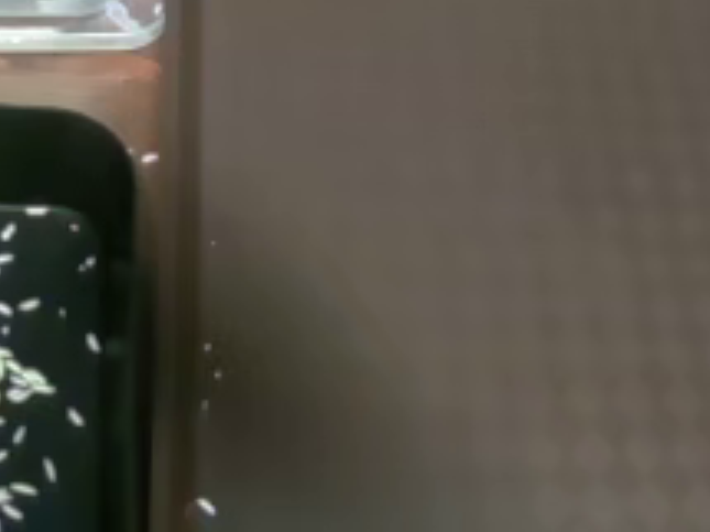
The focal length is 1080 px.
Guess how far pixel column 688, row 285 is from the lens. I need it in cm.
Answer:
38.5
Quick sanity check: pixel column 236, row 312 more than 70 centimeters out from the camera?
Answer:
nope
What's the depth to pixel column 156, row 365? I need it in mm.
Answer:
326
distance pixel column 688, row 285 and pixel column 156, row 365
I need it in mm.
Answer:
190
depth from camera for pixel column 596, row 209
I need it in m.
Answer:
0.393
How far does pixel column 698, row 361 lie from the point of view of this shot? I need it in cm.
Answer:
37.0
